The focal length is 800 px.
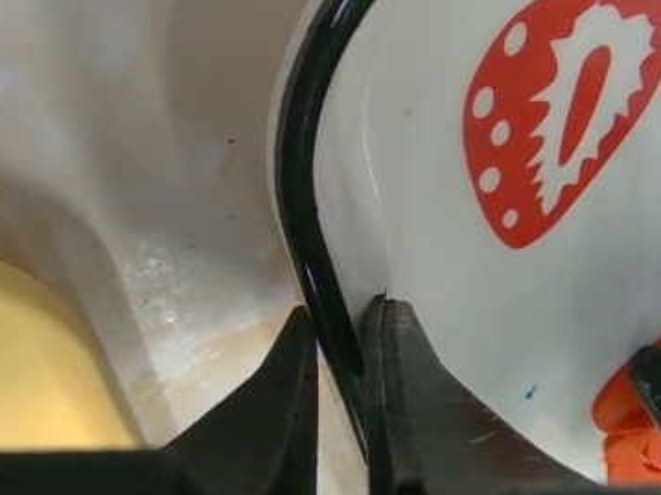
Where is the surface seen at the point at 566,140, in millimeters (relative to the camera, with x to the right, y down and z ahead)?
(46, -21, 153)

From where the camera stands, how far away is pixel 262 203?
14.1 cm

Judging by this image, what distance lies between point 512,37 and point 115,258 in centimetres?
7.6

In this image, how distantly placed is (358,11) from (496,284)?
0.077 meters

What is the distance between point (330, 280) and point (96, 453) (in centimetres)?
11.1

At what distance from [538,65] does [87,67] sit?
0.248ft

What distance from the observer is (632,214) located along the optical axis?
0.588 feet

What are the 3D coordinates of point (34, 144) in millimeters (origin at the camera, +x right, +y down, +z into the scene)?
(-43, -15, 116)

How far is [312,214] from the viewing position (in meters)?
0.137

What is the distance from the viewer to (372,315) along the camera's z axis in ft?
0.498

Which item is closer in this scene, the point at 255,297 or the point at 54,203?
the point at 54,203

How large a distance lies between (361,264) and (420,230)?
13 mm

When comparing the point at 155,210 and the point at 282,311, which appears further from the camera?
the point at 282,311

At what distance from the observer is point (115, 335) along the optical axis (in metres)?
0.146

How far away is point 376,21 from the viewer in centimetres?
12.0

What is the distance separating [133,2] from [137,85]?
13 mm

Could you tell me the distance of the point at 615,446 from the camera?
0.260 meters

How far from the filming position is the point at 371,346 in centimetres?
14.7

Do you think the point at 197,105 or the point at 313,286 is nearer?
the point at 197,105

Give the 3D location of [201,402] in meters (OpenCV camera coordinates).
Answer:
(-0.027, 0.032, 0.167)

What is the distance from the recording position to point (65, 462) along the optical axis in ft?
0.116
